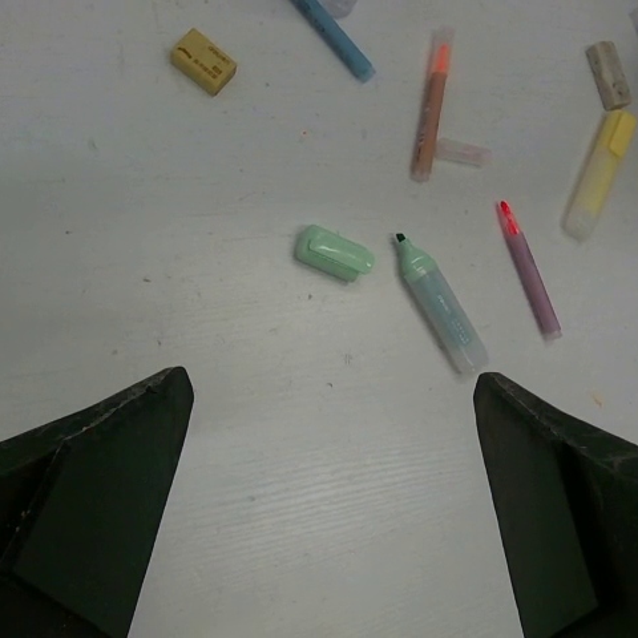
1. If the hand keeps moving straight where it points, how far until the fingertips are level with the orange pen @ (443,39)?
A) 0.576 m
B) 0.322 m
B) 0.322 m
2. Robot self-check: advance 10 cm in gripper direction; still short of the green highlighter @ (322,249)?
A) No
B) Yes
B) Yes
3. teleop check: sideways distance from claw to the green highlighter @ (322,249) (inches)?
left 0.5 in
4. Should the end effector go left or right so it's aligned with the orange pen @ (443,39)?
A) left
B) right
B) right
